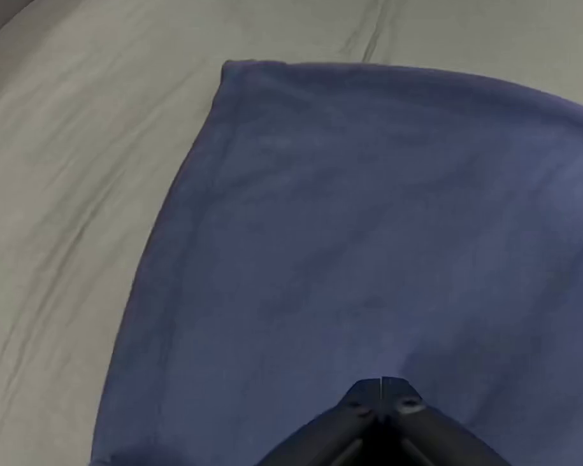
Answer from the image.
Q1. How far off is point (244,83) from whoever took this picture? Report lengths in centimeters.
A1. 21.8 centimeters

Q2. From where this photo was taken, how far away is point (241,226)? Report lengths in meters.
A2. 0.165 meters

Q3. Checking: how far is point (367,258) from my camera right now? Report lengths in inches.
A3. 6.0 inches

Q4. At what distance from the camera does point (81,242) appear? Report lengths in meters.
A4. 0.170 meters

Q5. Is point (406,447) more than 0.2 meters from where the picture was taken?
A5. nope

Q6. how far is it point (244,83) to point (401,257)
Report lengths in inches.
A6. 5.8 inches

